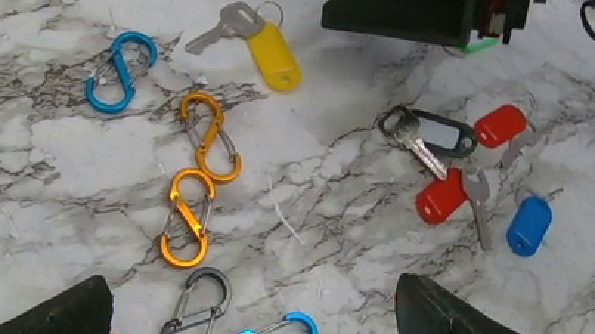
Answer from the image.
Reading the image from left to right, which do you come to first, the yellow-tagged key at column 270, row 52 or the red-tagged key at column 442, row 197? The yellow-tagged key
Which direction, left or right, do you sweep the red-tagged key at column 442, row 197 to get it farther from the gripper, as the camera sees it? Right
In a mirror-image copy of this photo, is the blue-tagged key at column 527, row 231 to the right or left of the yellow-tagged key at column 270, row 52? Left
